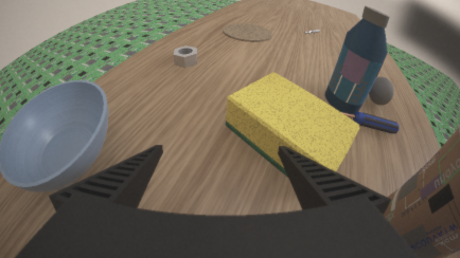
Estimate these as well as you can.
How far to the side of the end effector does the bowl at pixel x=54, y=136 lie? -> left by 173 millimeters
In the robot's wrist image, does the tool tip move up or down to aim at the bottle at pixel x=358, y=62? -> up
How deep is the nut at pixel x=186, y=58 relative to the fingertips, in the gripper's pointing direction? -> around 148 millimeters
